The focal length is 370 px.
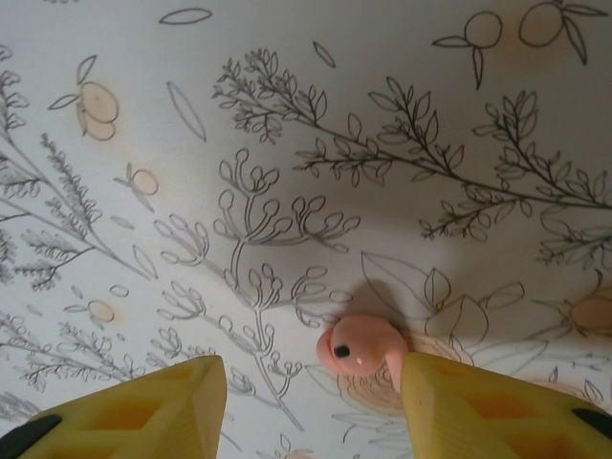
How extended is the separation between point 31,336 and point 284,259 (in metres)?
0.11

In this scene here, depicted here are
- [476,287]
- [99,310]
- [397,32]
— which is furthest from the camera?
[99,310]

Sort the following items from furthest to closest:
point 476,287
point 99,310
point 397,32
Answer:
point 99,310 > point 476,287 > point 397,32

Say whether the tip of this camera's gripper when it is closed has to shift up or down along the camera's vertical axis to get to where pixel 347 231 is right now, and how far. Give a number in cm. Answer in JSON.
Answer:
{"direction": "up", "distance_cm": 3.5}

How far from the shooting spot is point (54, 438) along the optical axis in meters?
0.06

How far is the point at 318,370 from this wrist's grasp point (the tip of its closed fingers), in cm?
2.4

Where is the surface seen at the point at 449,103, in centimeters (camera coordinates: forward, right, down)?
(7.1, 2.7, -2.4)

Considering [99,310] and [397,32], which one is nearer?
[397,32]

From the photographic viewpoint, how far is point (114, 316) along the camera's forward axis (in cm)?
12.2

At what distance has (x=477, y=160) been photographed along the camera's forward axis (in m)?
0.08

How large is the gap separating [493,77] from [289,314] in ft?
0.25

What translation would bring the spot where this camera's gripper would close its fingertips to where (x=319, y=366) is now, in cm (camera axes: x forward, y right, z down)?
(2.2, 0.2, 0.7)

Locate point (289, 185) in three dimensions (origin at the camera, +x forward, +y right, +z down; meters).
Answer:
(0.086, -0.005, -0.010)

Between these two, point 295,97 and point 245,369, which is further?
point 245,369

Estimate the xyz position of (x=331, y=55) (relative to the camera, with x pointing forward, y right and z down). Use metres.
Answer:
(0.071, 0.004, -0.033)

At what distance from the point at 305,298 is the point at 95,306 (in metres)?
0.07

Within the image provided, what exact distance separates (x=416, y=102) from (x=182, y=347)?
10.3 centimetres

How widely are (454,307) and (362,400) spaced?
0.154ft

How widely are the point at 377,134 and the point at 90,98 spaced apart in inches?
2.58

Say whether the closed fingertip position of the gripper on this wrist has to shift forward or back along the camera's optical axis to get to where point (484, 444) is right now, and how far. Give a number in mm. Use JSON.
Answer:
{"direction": "back", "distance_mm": 39}

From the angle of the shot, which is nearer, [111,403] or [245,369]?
[111,403]

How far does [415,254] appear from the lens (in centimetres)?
8.9

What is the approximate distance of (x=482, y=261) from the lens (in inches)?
3.42

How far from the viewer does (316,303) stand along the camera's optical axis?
4.03 inches

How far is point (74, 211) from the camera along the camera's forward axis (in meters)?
0.10

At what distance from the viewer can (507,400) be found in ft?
0.23

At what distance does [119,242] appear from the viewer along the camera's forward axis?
10.5cm
